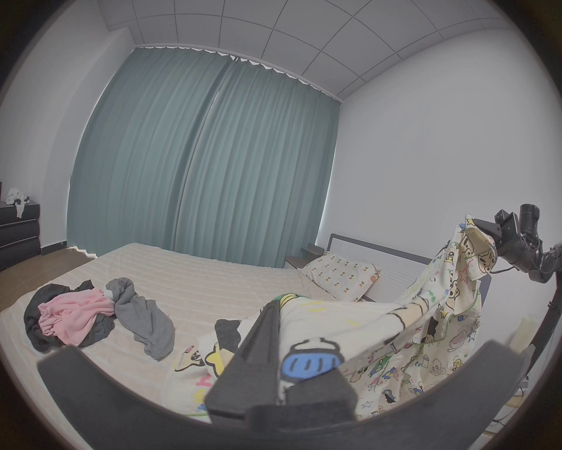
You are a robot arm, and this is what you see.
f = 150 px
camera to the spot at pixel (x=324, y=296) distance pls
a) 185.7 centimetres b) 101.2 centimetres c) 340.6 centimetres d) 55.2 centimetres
b
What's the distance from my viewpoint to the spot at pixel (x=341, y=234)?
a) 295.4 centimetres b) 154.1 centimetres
b
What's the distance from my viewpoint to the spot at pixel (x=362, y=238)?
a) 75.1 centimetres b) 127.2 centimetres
b
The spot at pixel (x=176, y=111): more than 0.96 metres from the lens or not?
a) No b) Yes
b
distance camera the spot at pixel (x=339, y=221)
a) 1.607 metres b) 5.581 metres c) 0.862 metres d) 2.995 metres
a
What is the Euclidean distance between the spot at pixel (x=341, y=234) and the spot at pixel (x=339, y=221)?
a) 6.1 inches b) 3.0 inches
a
